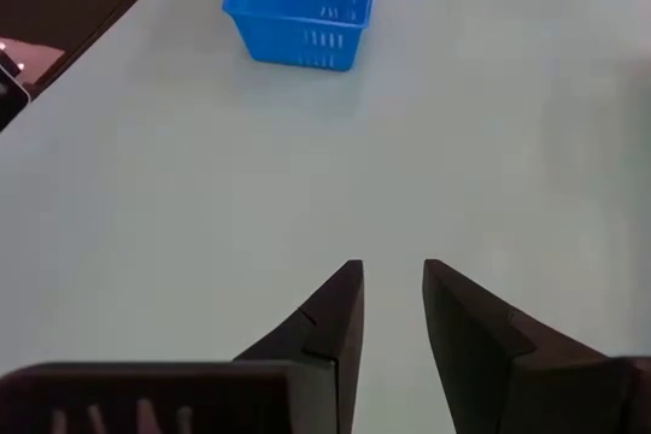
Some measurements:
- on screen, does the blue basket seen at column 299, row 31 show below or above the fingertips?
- Above
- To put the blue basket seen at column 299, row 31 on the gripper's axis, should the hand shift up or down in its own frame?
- Up
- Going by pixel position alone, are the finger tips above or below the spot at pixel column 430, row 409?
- Above
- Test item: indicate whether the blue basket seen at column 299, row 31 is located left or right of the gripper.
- Left
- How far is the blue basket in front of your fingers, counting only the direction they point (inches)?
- Roughly 9.4 inches
